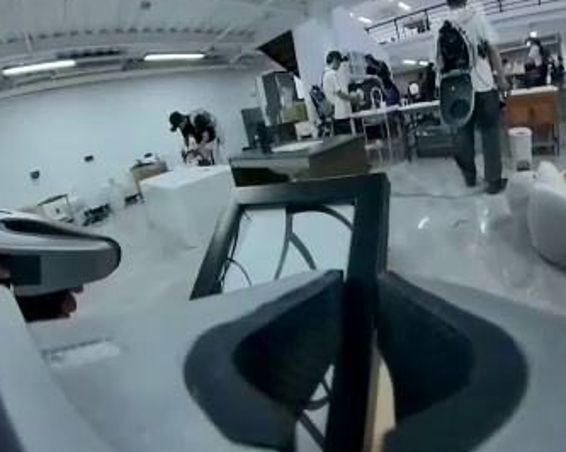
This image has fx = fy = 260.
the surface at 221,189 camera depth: 2.56 m.
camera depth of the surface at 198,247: 2.58 m.
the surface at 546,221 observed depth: 0.78 m.
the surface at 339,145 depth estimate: 1.27 m.
